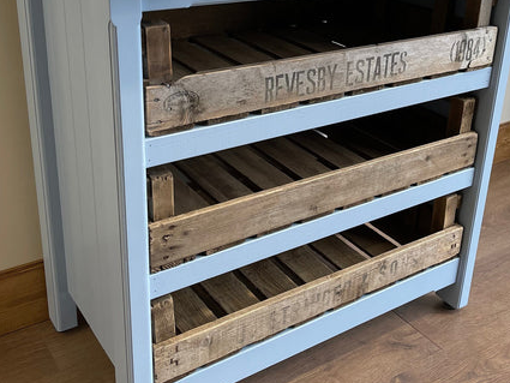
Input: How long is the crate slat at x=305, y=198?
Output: 0.67 metres
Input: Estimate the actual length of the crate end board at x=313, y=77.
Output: 0.67 metres
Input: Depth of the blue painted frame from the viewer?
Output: 1.62 metres
